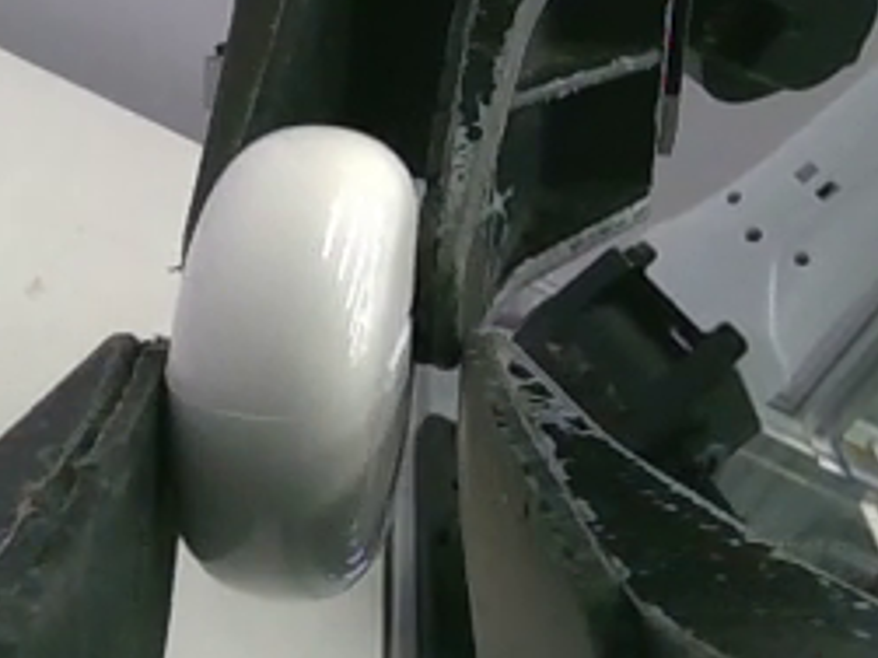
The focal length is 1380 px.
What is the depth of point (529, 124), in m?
0.187
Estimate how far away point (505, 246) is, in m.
0.173
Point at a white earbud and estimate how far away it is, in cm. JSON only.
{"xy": [292, 330], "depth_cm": 12.4}
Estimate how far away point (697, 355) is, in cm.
46.6
